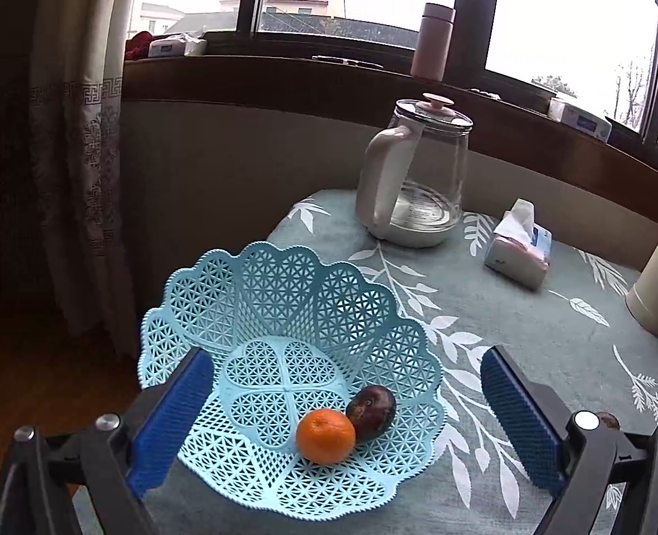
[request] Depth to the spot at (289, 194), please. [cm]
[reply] 74.6
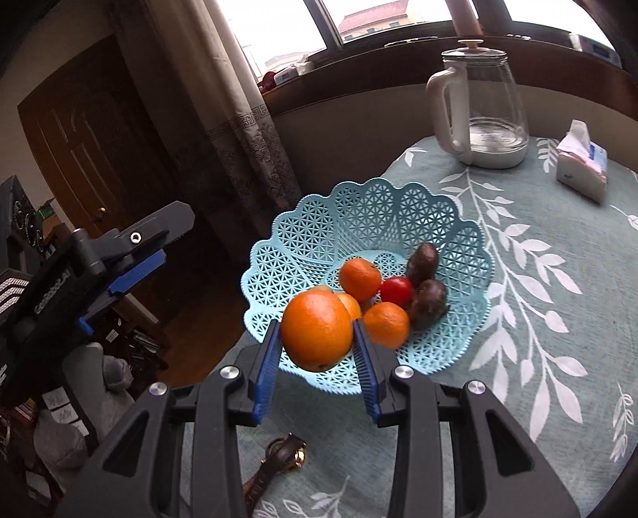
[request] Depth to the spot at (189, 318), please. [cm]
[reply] 154.8
